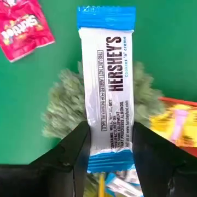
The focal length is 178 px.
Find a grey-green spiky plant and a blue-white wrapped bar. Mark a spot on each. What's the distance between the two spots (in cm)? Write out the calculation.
Grey-green spiky plant: pixel (63, 106), depth ≈ 20.4 cm
Blue-white wrapped bar: pixel (108, 88), depth ≈ 9.8 cm
Offset across the image ≈ 4.3 cm
Depth offset = 20.4 − 9.8 = 10.6 cm
Distance = √(offset across the image² + depth offset²) = √(4.3² + 10.6²) = 11.4 cm
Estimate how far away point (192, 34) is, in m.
0.30
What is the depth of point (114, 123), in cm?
10.0
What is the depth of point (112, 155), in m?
0.10
